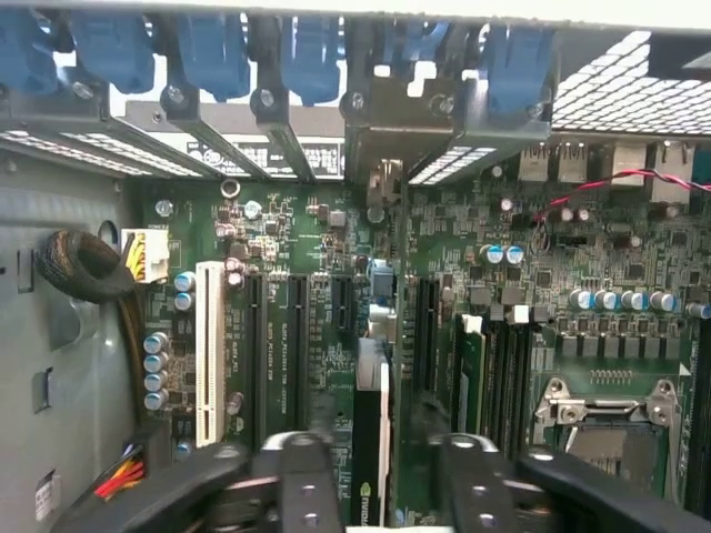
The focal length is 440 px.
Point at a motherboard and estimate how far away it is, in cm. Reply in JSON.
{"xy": [522, 299], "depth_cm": 21.3}
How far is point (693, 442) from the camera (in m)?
0.222
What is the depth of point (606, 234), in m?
0.212
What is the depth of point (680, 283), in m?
0.216
